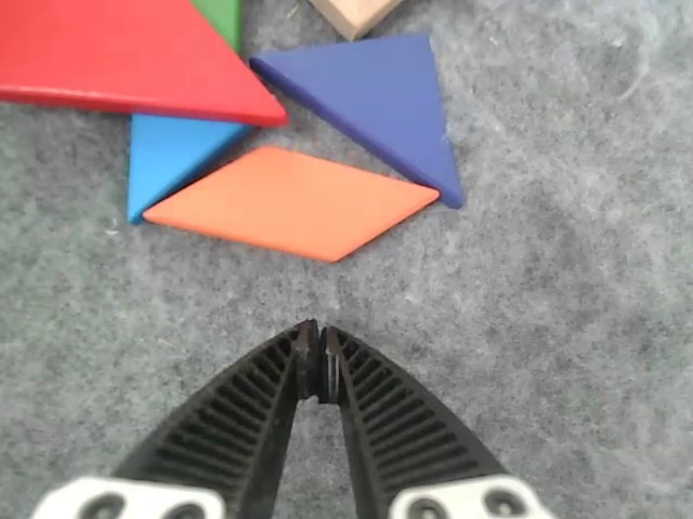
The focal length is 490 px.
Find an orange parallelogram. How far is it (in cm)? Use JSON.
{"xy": [287, 204], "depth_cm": 12.8}
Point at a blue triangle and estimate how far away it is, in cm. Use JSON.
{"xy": [168, 151], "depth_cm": 12.4}
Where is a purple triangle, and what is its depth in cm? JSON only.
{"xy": [374, 97], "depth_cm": 13.4}
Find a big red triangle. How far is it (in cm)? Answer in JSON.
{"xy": [120, 60], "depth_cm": 11.7}
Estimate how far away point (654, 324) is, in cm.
15.6
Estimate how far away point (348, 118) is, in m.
0.132
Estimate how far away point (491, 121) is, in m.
0.149
